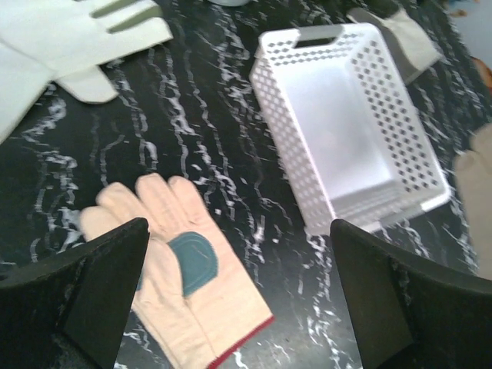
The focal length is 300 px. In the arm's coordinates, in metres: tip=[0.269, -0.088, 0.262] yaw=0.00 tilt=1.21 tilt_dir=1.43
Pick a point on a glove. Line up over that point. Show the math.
Glove: at (195, 280)
Where the gripper would land: (177, 258)
Error right in the image: about 0.025 m
Error up in the image: about -0.024 m
Image right, in the arm's axes = (cos(yaw), sin(yaw)) = (cos(0.00), sin(0.00)) = (1.000, 0.000)
Image up, in the arm's axes = (-sin(yaw), cos(yaw)) = (0.000, 1.000)
Move = error right * image right + error up * image up = 0.025 * (1.000, 0.000) + (-0.024) * (0.000, 1.000) = (0.025, -0.024) m
Target = tip + move = (0.269, -0.088) + (0.025, -0.024) = (0.294, -0.112) m
Length of the move = sqrt(0.025^2 + (-0.024)^2) = 0.035 m
Lined up before moving (within 0.02 m)? 0.035 >= 0.02, so no
